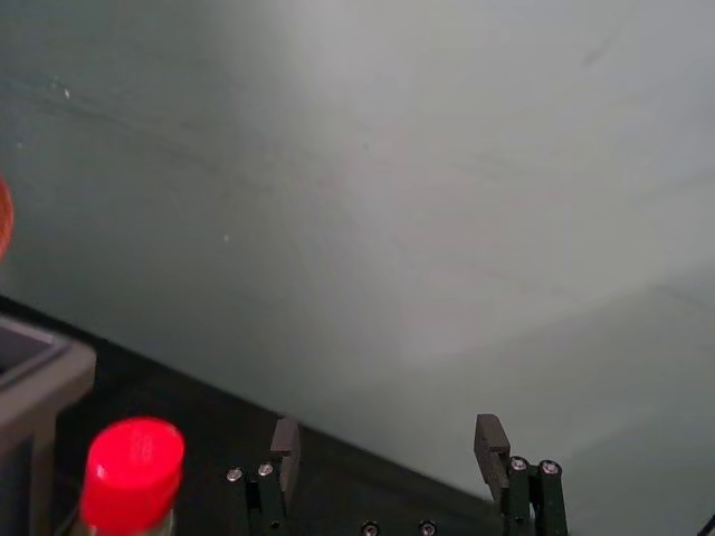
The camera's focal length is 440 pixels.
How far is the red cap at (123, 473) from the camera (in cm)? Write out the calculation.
Actual size ≈ 2.9 cm
Edge pixels: (87, 468), (179, 482)
Size in pixels = sqrt((179 - 87)^2 + (482 - 468)^2) = 93 px
Distance from the camera = focal length * actual size / size in pixels = 440 * 2.9 / 93 = 13.7 cm
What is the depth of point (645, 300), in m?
0.601
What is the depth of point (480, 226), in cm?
62.1
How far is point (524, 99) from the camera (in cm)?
56.6
